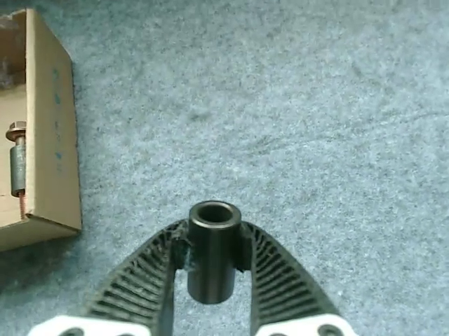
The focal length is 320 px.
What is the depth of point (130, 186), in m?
0.224
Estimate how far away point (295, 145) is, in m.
0.225
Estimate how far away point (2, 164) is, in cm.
23.4
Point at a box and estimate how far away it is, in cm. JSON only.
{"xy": [52, 139], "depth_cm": 20.2}
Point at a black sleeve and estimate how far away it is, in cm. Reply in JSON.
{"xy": [212, 259], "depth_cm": 11.3}
